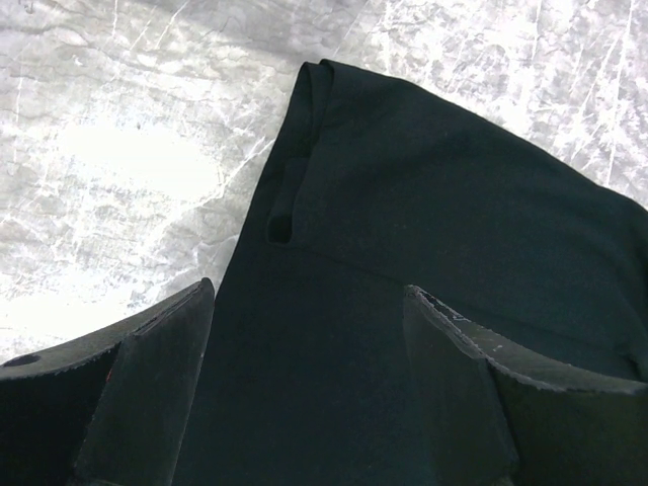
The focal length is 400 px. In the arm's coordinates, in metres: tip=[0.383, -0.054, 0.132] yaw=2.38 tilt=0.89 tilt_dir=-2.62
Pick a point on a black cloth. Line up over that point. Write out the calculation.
Black cloth: pixel (425, 203)
Where the gripper would land: (255, 265)
Offset right in the picture ~ 0.123 m
Offset up in the picture ~ 0.044 m
Picture right, in the arm's axes = (cos(yaw), sin(yaw)) = (cos(2.38), sin(2.38)) = (-0.724, 0.690)
Picture up, in the arm's axes = (-sin(yaw), cos(yaw)) = (-0.690, -0.724)
Move = offset right * picture right + offset up * picture up = 0.123 * (-0.724, 0.690) + 0.044 * (-0.690, -0.724) = (-0.119, 0.053) m
New position = tip + move = (0.383, -0.054) + (-0.119, 0.053) = (0.264, -0.001) m
Length of the move = sqrt((-0.119)**2 + 0.053**2) = 0.130 m
Lined up before the move (within 0.02 m)? 0.130 >= 0.02, so no
